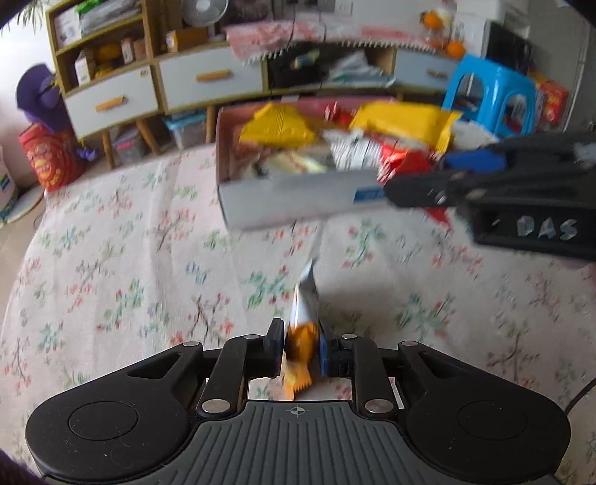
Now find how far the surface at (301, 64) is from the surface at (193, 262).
0.923 meters

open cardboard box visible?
Yes

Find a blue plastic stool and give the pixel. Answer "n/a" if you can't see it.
(491, 93)

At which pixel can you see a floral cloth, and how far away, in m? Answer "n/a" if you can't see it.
(130, 261), 0.212 meters

